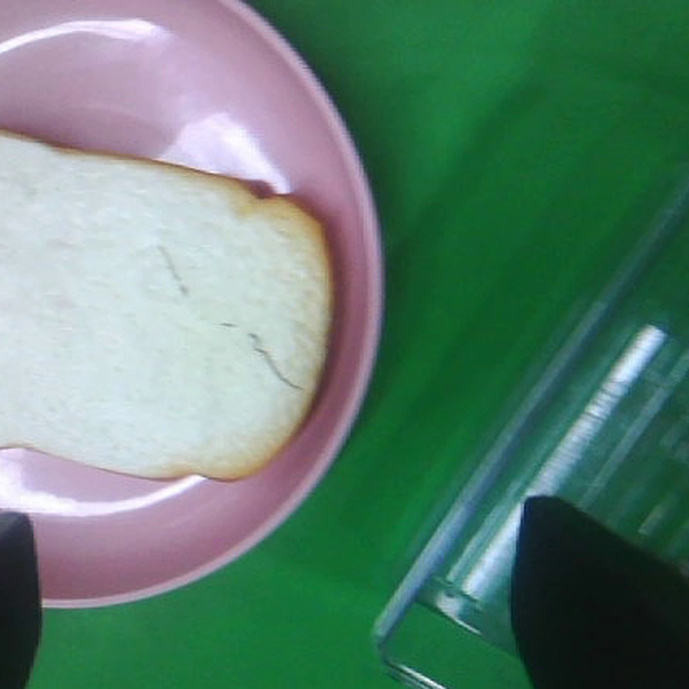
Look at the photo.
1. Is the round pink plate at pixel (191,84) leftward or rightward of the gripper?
Left
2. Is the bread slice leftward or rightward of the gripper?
Left
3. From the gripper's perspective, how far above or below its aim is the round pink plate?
Up by 62 mm
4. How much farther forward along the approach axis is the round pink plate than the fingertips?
164 mm
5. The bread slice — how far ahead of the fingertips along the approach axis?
140 mm
